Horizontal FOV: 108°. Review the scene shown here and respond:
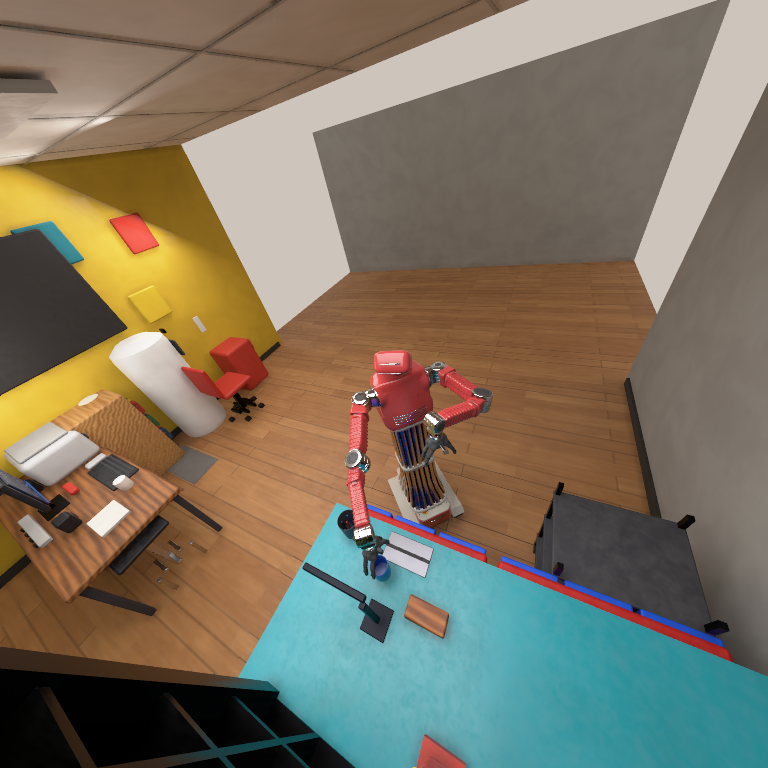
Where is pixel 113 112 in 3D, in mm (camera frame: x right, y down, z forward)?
(-1769, -1775, 1814)

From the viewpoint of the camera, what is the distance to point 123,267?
10.289ft

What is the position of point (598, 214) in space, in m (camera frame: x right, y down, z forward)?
(3.756, -2.968, 4.858)

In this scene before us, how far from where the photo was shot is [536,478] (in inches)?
96.21

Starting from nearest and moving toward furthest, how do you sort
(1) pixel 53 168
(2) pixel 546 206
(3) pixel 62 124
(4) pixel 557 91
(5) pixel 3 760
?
(5) pixel 3 760
(3) pixel 62 124
(1) pixel 53 168
(4) pixel 557 91
(2) pixel 546 206

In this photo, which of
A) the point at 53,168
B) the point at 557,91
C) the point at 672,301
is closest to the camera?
the point at 672,301

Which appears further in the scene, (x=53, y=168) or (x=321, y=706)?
(x=53, y=168)

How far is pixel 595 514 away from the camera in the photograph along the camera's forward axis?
4.730ft

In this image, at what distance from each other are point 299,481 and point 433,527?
1.437 m

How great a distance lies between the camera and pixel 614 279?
469.6 centimetres

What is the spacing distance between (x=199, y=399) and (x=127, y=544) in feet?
6.320

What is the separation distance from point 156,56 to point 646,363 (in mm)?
3979

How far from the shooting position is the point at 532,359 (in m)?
3.606

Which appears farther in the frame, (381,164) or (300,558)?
(381,164)

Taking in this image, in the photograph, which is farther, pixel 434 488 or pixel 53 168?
pixel 53 168

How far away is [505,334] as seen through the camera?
413.2 centimetres

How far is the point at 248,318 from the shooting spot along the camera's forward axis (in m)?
4.616

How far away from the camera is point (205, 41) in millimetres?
1252

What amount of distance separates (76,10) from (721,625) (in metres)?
3.019

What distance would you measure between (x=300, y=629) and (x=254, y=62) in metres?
3.039

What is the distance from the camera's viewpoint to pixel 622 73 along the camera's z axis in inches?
150.42

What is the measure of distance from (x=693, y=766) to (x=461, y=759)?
2.267ft

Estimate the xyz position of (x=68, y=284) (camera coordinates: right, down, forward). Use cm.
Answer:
(-310.7, -98.0, 273.2)
